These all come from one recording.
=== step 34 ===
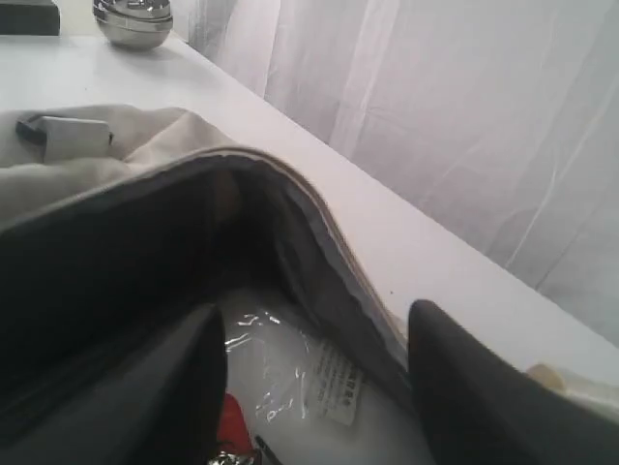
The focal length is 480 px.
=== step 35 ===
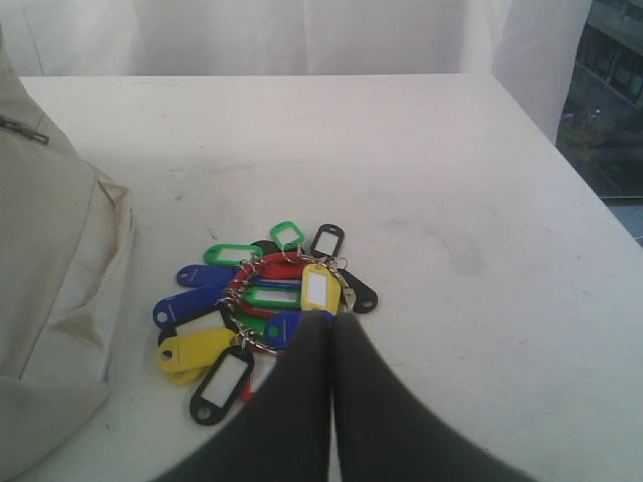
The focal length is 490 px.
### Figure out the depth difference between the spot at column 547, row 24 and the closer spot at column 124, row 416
43.3 centimeters

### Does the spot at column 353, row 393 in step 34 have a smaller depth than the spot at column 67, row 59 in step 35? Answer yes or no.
Yes

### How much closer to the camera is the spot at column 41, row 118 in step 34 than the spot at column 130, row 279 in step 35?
8.4 centimeters

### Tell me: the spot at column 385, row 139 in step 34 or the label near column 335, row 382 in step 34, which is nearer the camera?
The label near column 335, row 382 in step 34

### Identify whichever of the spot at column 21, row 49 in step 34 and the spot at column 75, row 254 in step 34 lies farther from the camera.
The spot at column 21, row 49 in step 34

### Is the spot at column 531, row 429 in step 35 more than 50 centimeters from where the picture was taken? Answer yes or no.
No

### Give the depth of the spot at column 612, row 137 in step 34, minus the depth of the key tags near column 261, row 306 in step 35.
22.0 centimeters

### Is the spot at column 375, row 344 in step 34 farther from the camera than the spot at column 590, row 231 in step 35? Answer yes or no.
No

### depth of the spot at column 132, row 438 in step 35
26.6 centimeters

